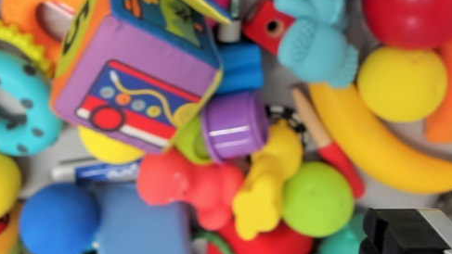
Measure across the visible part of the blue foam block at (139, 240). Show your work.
Physical span ≈ 7.6 cm
Edge pixels: (99, 244), (190, 236)
Apparent span = √((190 - 99)² + (244 - 236)²) = 91 px
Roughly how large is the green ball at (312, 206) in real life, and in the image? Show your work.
Physical span ≈ 5.8 cm
Edge pixels: (292, 228), (341, 176)
Apparent span = √((341 - 292)² + (228 - 176)²) = 71 px
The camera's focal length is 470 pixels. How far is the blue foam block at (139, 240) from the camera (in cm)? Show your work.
Distance = focal length × physical span / apparent span = 470 × 7.6 / 91 = 39.3 cm
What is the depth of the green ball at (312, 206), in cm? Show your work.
Distance = focal length × physical span / apparent span = 470 × 5.8 / 71 = 38.4 cm
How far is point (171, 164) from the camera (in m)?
0.365
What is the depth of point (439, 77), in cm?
34.6
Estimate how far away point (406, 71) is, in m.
0.346
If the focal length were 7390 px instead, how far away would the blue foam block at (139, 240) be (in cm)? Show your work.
Distance = focal length × physical span / apparent span = 7390 × 7.6 / 91 = 617.2 cm
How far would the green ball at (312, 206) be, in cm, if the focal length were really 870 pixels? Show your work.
Distance = focal length × physical span / apparent span = 870 × 5.8 / 71 = 71.1 cm
